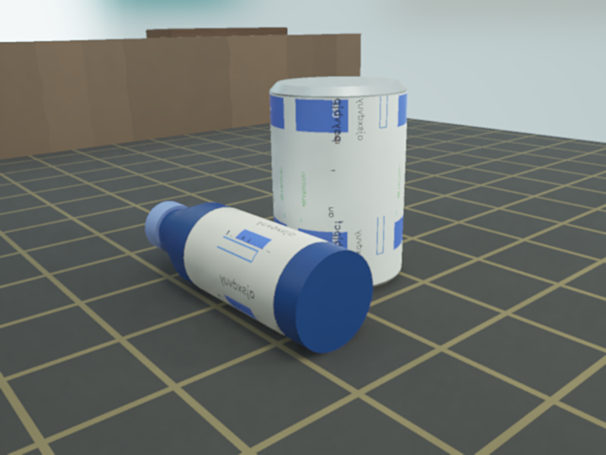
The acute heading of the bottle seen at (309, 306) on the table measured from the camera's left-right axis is 49°.
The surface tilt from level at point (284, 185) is 90°.
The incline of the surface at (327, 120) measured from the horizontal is 90°.
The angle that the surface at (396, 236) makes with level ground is 90°.
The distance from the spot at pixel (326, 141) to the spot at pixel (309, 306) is 8.8 centimetres.
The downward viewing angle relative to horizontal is 18°.
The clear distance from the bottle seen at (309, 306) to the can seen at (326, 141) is 0.4 centimetres.
